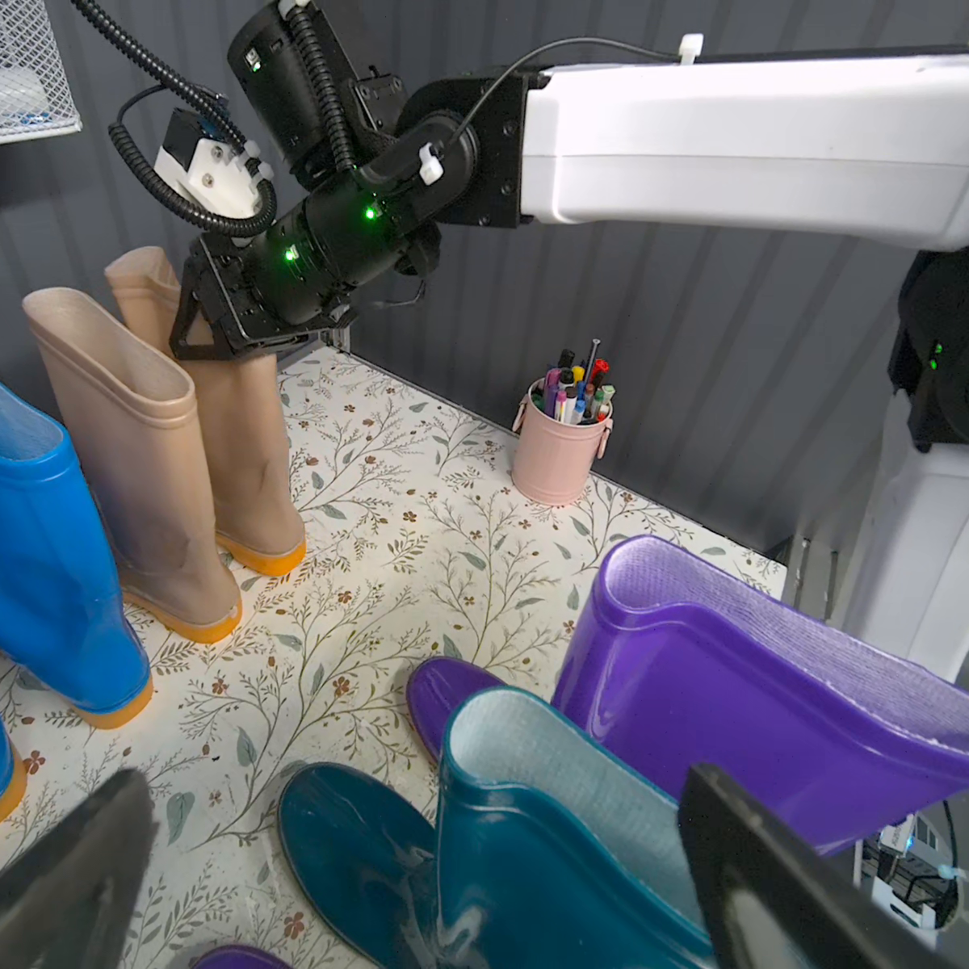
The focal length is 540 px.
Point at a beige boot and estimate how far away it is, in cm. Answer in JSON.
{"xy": [123, 392], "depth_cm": 31.9}
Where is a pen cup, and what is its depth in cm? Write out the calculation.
Pixel: (560, 449)
Opposite edges: (513, 428), (590, 469)
Size in the image = sqrt((590 - 513)**2 + (469 - 428)**2) = 87 px
True size ~ 10.0 cm
Depth = focal length * true size / size in the image = 540 * 10.0 / 87 = 62.1 cm
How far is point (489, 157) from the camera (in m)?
0.254
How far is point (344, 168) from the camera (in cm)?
28.4
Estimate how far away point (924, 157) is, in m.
0.198
